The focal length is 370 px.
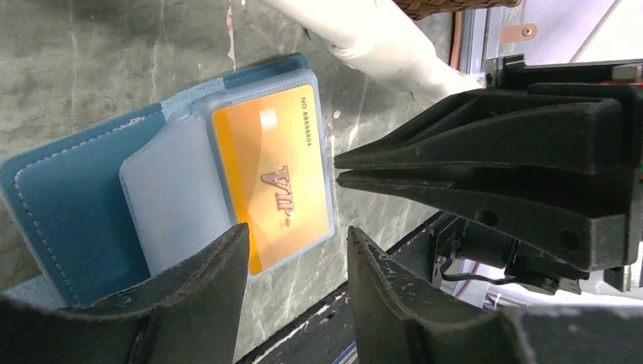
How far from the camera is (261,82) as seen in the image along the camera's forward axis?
0.169 meters

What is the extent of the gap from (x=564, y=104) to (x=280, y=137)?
0.372 feet

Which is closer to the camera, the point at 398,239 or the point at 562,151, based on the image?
the point at 562,151

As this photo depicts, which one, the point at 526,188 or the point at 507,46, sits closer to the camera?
the point at 526,188

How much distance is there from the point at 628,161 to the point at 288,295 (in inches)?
7.52

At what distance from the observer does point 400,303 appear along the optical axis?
7.4cm

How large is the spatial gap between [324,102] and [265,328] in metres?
0.146

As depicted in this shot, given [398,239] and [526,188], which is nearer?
[526,188]

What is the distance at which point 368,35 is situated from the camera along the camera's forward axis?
160 mm

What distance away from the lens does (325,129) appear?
0.242 m

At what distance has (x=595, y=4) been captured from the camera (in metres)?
0.590

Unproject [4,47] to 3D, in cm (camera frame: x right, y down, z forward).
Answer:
(-9.5, -4.0, 11.0)

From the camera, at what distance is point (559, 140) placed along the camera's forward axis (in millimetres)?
122

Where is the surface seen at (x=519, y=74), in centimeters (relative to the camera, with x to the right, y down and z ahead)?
(9.5, -5.1, 18.0)

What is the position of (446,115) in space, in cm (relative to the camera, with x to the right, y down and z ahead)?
(6.5, -3.5, 19.5)

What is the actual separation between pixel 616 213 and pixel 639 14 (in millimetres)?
634

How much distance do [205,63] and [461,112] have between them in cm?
12.1

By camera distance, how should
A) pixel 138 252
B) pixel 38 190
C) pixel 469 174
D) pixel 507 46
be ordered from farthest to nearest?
pixel 507 46
pixel 469 174
pixel 138 252
pixel 38 190

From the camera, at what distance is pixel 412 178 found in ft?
0.581

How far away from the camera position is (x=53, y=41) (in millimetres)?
119

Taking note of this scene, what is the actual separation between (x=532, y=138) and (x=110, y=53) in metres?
0.153

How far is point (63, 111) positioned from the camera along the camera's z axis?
12.4 centimetres

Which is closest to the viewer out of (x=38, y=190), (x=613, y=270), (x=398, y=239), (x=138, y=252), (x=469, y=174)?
(x=38, y=190)
